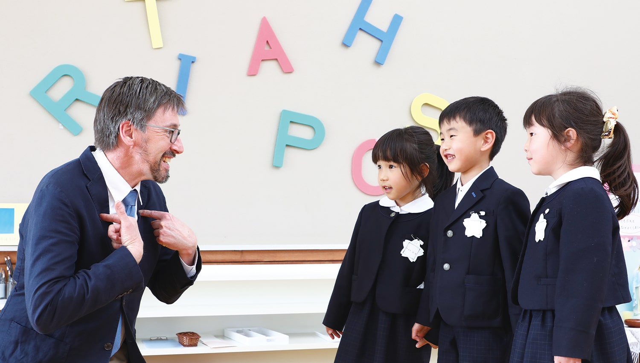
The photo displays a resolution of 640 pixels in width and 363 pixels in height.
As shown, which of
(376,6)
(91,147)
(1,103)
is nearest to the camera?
(91,147)

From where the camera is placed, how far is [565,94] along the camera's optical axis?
1691 mm

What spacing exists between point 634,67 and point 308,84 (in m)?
2.05

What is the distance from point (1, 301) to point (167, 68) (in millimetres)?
1250

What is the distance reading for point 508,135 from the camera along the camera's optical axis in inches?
127

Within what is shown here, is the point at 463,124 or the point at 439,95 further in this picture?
the point at 439,95

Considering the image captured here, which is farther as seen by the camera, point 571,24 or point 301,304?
point 571,24

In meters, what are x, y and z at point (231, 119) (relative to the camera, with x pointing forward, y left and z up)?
(2.79, 0.44, 0.31)

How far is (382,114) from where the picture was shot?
3025mm

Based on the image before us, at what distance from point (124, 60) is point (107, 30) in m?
0.16

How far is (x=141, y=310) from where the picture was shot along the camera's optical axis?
2.51 meters

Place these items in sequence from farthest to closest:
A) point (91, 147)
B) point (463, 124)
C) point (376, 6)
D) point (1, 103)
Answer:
point (376, 6), point (1, 103), point (463, 124), point (91, 147)

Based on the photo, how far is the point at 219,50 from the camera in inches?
110

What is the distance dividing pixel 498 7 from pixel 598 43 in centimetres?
68

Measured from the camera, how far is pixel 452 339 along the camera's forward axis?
1.81m

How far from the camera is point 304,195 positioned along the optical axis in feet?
9.50

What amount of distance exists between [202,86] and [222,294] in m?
1.03

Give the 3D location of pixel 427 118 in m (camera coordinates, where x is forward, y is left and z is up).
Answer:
(3.06, -0.58, 0.34)

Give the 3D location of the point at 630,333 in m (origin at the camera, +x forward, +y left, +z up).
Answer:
(2.71, -1.50, -0.73)

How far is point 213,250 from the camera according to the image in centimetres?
272

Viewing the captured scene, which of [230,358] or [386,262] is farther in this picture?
[230,358]

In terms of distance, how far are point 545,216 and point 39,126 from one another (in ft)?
7.09

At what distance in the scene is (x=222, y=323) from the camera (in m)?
2.78
